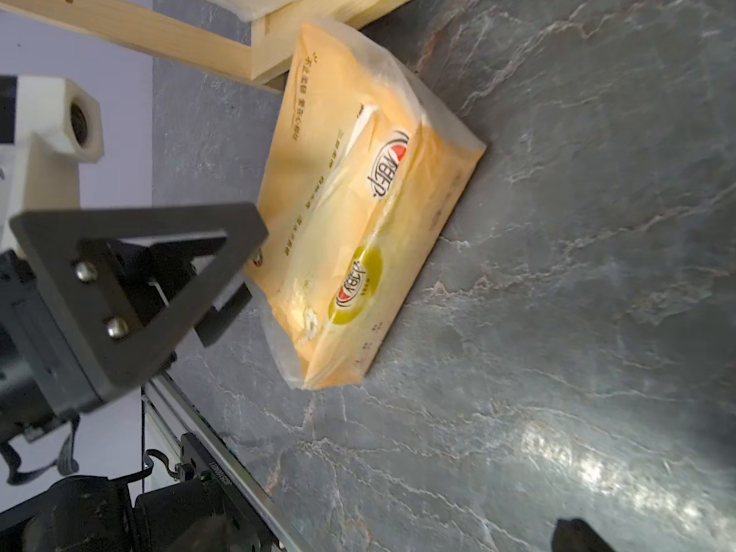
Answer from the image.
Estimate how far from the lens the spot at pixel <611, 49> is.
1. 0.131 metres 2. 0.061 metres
1
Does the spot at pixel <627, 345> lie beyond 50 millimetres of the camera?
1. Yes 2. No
1
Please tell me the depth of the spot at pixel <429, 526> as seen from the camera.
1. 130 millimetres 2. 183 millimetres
2
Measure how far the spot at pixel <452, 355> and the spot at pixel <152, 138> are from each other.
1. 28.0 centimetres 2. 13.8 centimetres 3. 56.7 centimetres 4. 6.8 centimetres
3
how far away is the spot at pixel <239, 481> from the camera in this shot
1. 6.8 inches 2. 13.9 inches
2
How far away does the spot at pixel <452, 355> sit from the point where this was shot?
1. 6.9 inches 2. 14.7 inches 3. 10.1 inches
1
